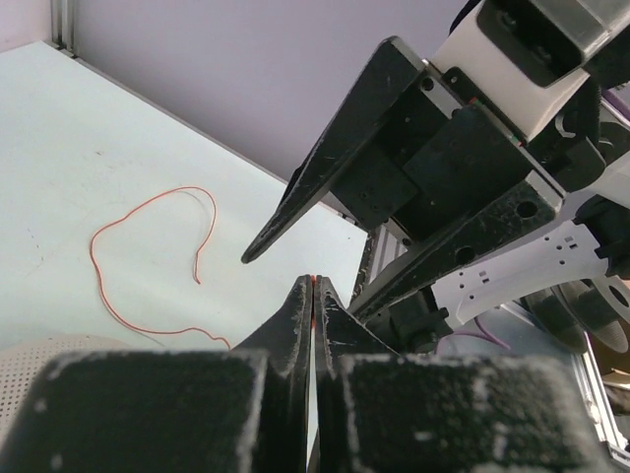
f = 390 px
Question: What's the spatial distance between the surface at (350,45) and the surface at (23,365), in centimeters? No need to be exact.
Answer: 62 cm

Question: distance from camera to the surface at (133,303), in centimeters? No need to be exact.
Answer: 48 cm

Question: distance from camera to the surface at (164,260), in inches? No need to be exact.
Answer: 21 in

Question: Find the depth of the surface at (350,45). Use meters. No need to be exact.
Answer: 0.64 m

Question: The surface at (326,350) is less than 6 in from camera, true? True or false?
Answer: true

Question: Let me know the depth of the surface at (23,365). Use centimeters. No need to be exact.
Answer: 38 cm

